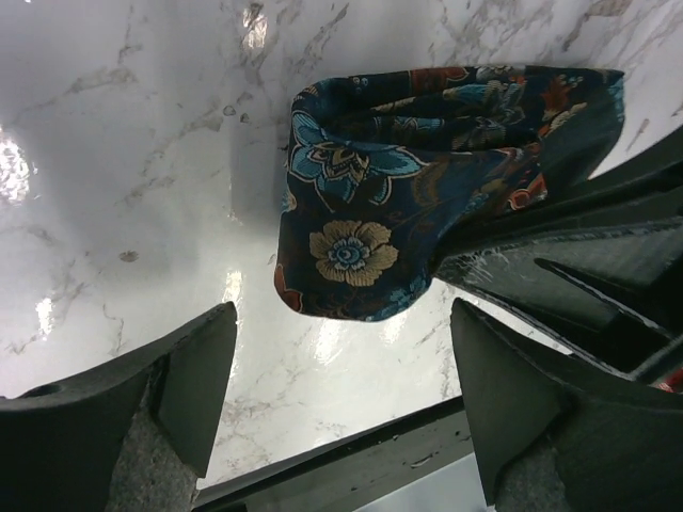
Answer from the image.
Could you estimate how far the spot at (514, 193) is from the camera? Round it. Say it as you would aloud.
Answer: fifteen centimetres
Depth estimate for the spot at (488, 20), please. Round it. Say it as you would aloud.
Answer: fifteen centimetres
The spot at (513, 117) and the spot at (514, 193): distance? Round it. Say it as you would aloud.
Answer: four centimetres
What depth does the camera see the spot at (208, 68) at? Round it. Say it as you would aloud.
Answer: twelve centimetres
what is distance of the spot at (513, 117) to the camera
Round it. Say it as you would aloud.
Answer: seventeen centimetres
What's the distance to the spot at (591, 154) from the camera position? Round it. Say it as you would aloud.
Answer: twenty centimetres
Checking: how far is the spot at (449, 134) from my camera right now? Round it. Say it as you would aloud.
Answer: sixteen centimetres
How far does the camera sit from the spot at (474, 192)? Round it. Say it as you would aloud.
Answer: thirteen centimetres
